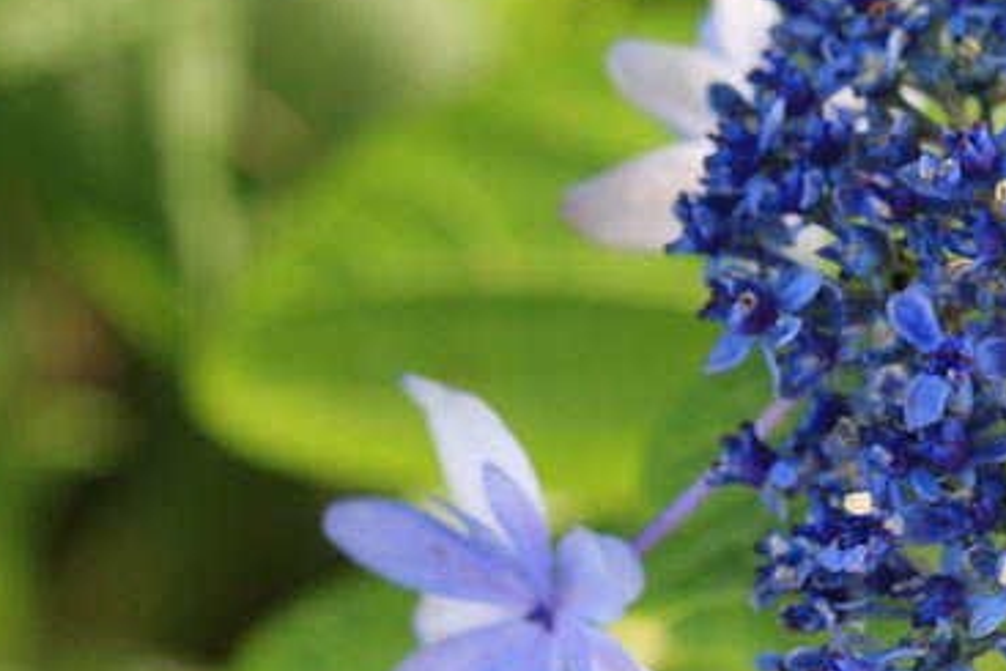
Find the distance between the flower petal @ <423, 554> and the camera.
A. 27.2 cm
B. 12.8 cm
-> A. 27.2 cm
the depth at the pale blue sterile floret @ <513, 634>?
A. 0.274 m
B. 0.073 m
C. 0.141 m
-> A. 0.274 m
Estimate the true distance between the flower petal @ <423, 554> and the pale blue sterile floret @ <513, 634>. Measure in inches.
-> 0.3 in
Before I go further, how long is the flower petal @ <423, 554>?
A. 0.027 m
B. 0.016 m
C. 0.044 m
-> B. 0.016 m
